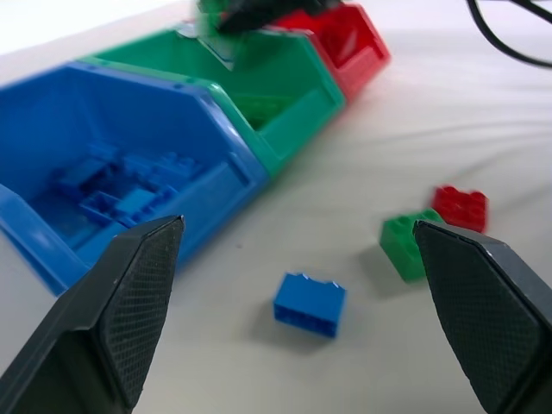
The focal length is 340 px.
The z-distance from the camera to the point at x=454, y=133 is 29.9 cm.
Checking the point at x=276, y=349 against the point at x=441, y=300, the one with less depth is the point at x=441, y=300.
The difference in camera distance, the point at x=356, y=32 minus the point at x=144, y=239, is 28.8 cm.
